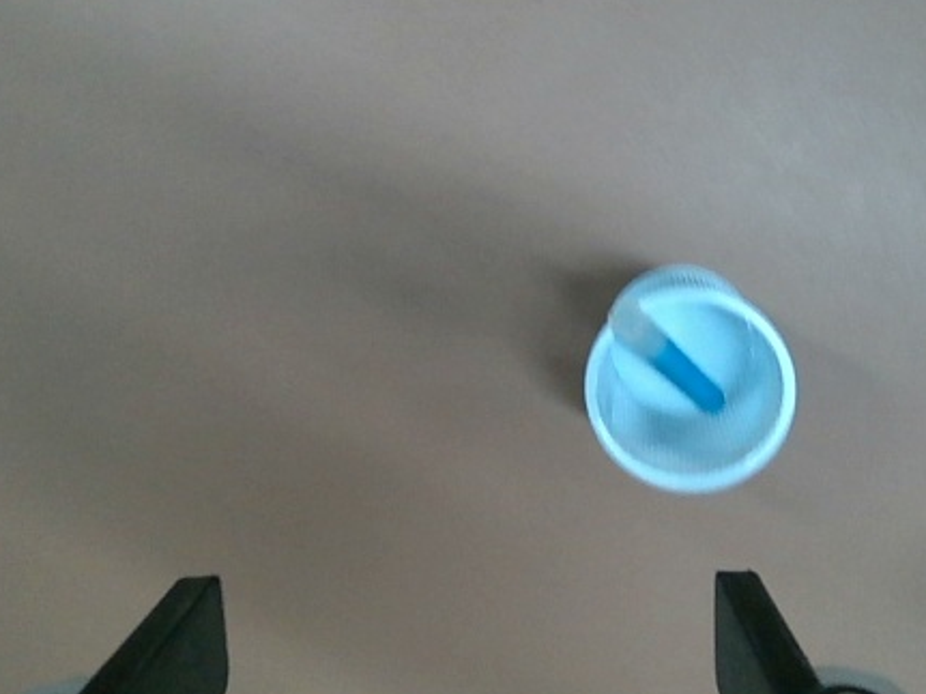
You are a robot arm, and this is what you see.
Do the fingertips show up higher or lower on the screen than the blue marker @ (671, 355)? lower
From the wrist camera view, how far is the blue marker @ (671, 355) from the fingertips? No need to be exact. around 24 cm
